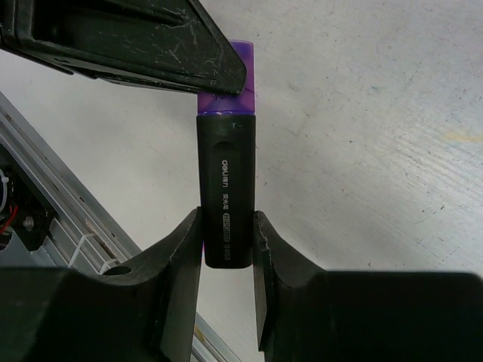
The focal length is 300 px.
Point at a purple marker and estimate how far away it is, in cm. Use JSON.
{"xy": [225, 121], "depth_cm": 12.9}
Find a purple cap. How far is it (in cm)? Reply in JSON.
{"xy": [210, 103], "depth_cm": 12.9}
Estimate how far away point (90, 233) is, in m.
0.344
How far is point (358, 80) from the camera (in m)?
0.208
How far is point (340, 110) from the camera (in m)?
0.213
